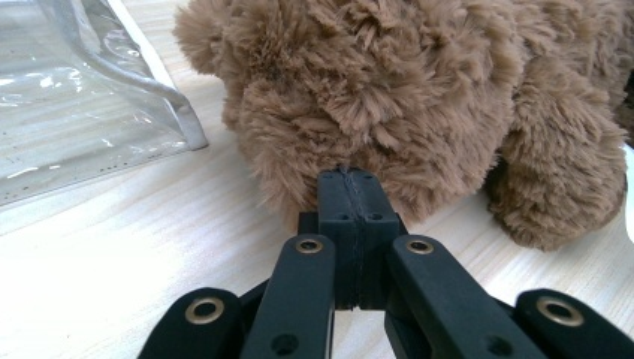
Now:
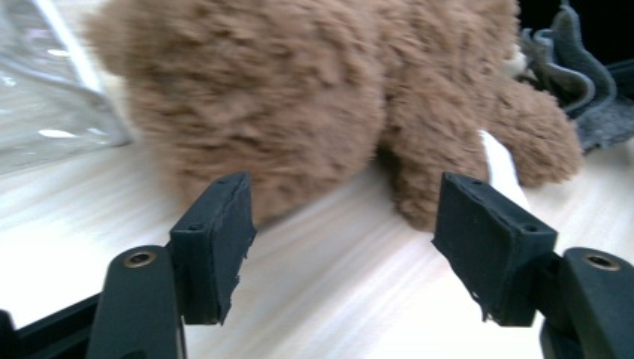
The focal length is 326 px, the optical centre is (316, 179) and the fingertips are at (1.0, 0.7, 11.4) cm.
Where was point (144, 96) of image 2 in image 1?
[258, 97]
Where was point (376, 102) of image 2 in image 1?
[509, 103]
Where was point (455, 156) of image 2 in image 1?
[588, 164]
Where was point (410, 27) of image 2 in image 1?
[542, 13]
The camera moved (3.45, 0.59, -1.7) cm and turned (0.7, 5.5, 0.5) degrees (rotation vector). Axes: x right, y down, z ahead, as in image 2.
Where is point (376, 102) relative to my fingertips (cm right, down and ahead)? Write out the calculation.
In image 1: (509, 103)
Lens distortion: small
Without the rotation = (509, 103) rotated by (-0.7, -5.5, -0.5) degrees = (468, 109)
Parallax in x = 468 − 376 = 92 px
Pixels from centre = 468 − 316 = 152 px
Depth = (focal length × move right − pixels from centre × move ahead) ÷ parallax = (326 × 3.45 − 152 × (-1.7)) ÷ 92 = (1124.7 − (-258.4)) ÷ 92 = 1383.1 ÷ 92 = 15.0 cm
Right of the camera = (x − centre x) × depth ÷ focal length = (376 − 316) × 15.0 ÷ 326 = 2.8 cm
Down from the camera = (y − centre y) × depth ÷ focal length = (102 − 179) × 15.0 ÷ 326 = -3.5 cm
From the fingertips = (right, down, depth) − fingertips = (2.8, -3.5, 15.0) − (1.0, 0.7, 11.4) = (1.8, -4.2, 3.6) cm
Would closing now pinch that exact spot? no
